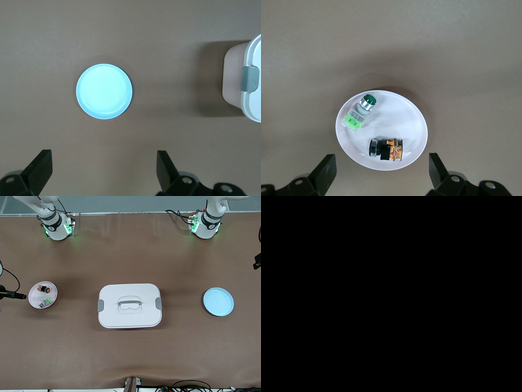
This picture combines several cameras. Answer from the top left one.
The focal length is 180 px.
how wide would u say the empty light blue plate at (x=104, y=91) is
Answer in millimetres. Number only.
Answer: 188
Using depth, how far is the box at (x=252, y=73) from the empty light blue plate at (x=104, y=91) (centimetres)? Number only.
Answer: 41.6
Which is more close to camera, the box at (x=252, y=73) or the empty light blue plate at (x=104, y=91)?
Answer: box
